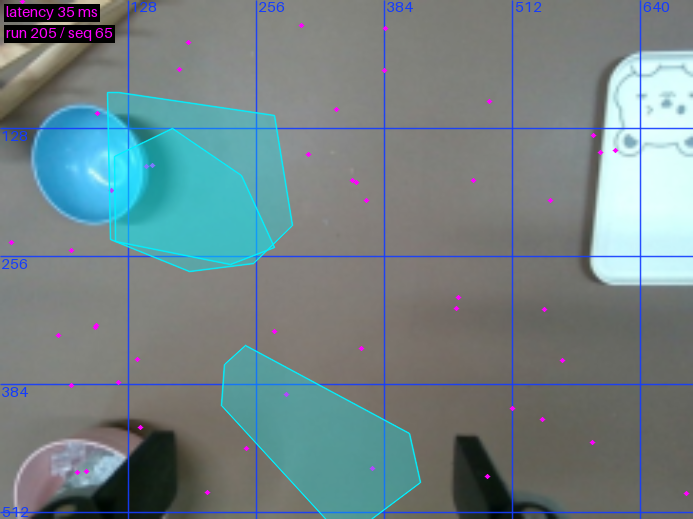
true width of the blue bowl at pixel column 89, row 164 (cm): 14
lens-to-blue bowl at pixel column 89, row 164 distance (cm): 58
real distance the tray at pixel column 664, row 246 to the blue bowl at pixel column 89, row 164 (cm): 72
